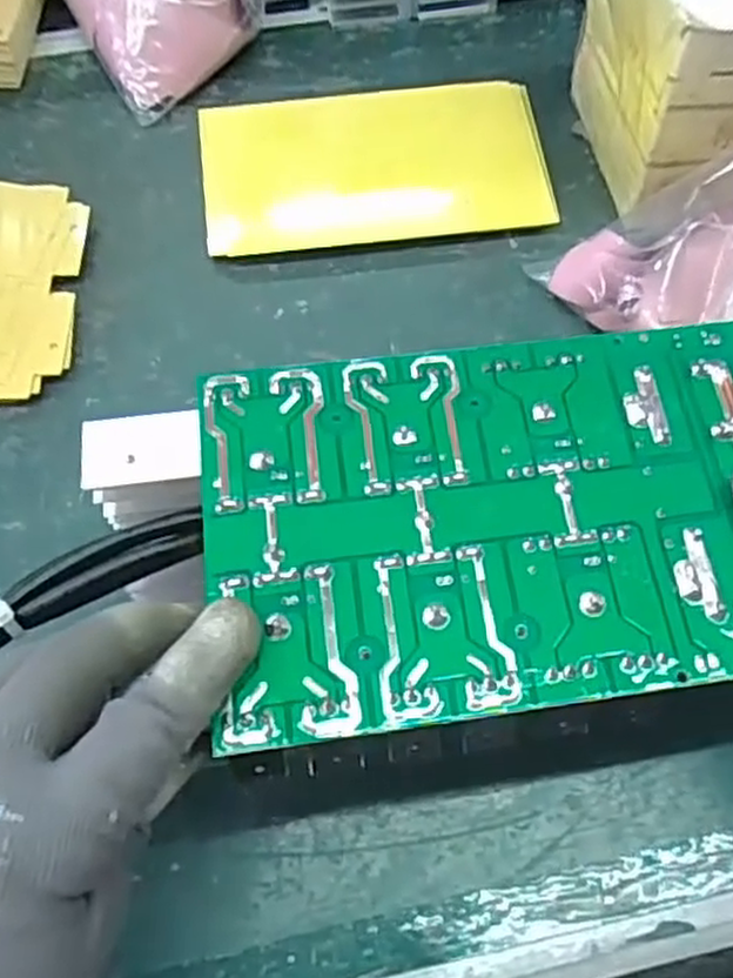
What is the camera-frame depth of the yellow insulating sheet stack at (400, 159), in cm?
43.5
